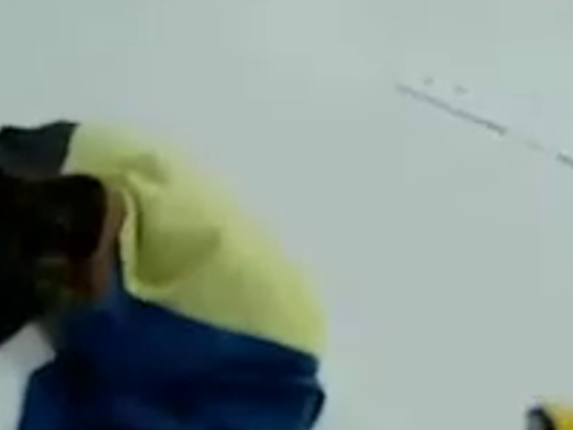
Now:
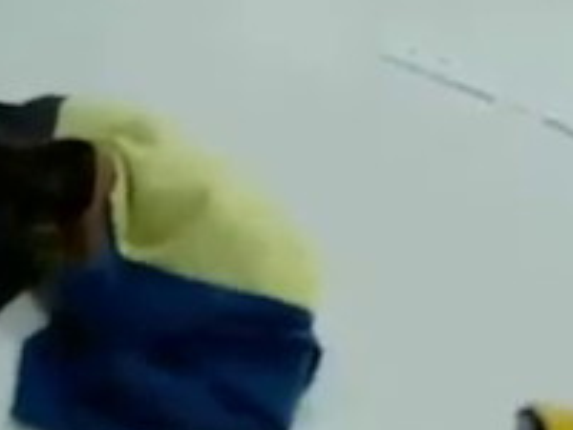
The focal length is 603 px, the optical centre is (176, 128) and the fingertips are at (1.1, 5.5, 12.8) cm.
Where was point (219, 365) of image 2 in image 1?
[222, 409]
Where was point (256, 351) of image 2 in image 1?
[259, 396]
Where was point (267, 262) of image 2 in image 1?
[274, 305]
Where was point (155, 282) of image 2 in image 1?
[161, 323]
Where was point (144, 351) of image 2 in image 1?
[150, 394]
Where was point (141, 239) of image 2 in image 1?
[149, 277]
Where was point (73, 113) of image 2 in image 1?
[84, 144]
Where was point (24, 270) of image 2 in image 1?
[29, 302]
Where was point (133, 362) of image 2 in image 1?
[138, 405]
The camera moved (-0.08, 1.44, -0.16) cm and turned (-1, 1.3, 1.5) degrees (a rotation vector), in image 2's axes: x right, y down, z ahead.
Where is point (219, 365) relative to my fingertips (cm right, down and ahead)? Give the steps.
Match in image 1: (222, 409)
Lens distortion: too large to triangulate
Estimated depth ~ 23.4 cm
Right of the camera ~ 1.8 cm
Down from the camera ~ 9.7 cm
Offset = (right, down, depth) - fingertips = (1.8, 9.7, 23.4) - (1.1, 5.5, 12.8) = (0.7, 4.2, 10.6) cm
Between the fingers? no
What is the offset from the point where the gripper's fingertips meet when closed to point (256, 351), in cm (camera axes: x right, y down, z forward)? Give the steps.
Match in image 1: (259, 396)
Lens distortion: too large to triangulate
Estimated depth ~ 23.6 cm
Right of the camera ~ 3.3 cm
Down from the camera ~ 9.2 cm
Offset = (right, down, depth) - fingertips = (3.3, 9.2, 23.6) - (1.1, 5.5, 12.8) = (2.2, 3.7, 10.8) cm
Between the fingers? no
